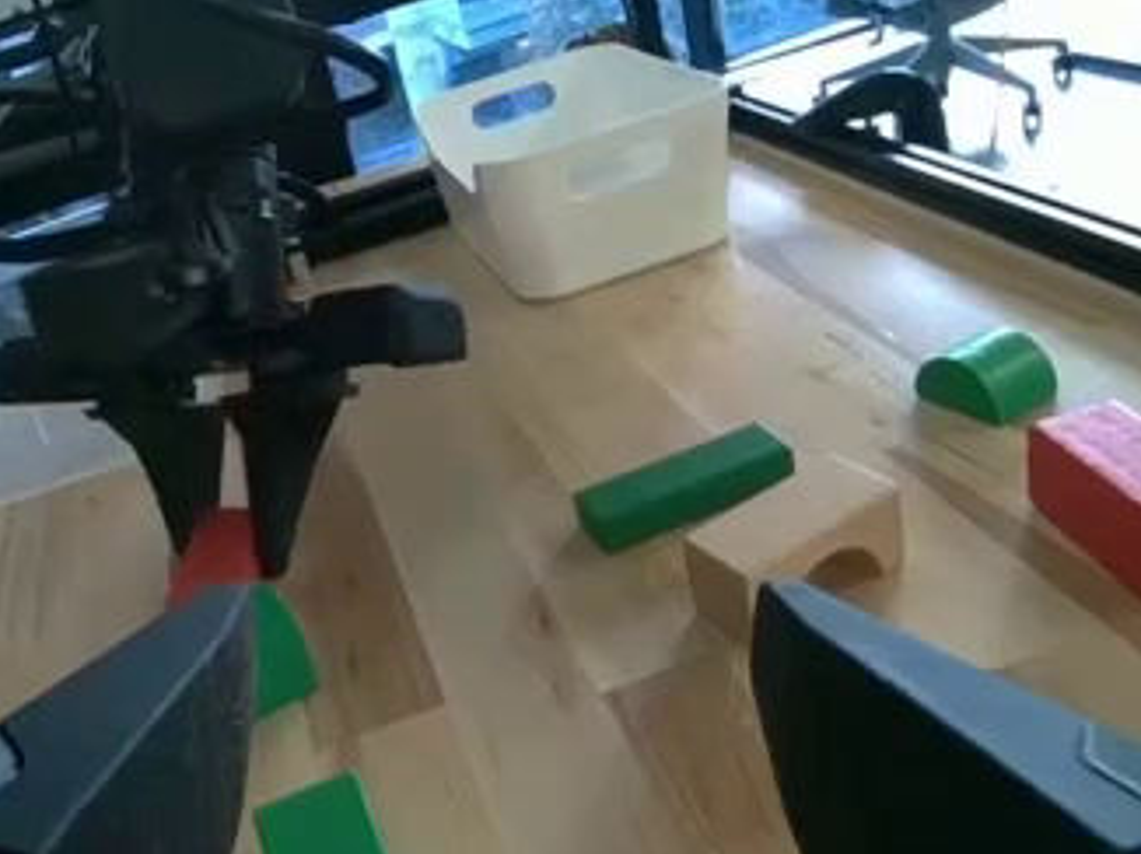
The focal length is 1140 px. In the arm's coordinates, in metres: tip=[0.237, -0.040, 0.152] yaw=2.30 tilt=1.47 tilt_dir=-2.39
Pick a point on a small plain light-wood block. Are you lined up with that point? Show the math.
Small plain light-wood block: pixel (827, 516)
Spot straight below the gripper: below the image
Offset right in the image ≈ 0.083 m
Offset up in the image ≈ 0.204 m
Image right, in the arm's axes = (cos(yaw), sin(yaw)) = (cos(2.30), sin(2.30)) = (-0.666, 0.746)
Image up, in the arm's axes = (-sin(yaw), cos(yaw)) = (-0.746, -0.666)
Move = offset right * image right + offset up * image up = 0.083 * (-0.666, 0.746) + 0.204 * (-0.746, -0.666) = (-0.207, -0.074) m
Goal = tip + move = (0.237, -0.040) + (-0.207, -0.074) = (0.030, -0.114) m
Distance to move = sqrt((-0.207)^2 + (-0.074)^2) = 0.220 m
Lined up (within 0.02 m)? 0.220 >= 0.02, so no
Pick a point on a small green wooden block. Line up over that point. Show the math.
Small green wooden block: pixel (992, 379)
Spot straight below the gripper: below the image
Offset right in the image ≈ 0.166 m
Offset up in the image ≈ 0.282 m
Image right, in the arm's axes = (cos(yaw), sin(yaw)) = (cos(2.30), sin(2.30)) = (-0.666, 0.746)
Image up, in the arm's axes = (-sin(yaw), cos(yaw)) = (-0.746, -0.666)
Move = offset right * image right + offset up * image up = 0.166 * (-0.666, 0.746) + 0.282 * (-0.746, -0.666) = (-0.321, -0.064) m
Goal = tip + move = (0.237, -0.040) + (-0.321, -0.064) = (-0.084, -0.104) m
Distance to move = sqrt((-0.321)^2 + (-0.064)^2) = 0.327 m
Lined up already (within 0.02 m)? 0.327 >= 0.02, so no
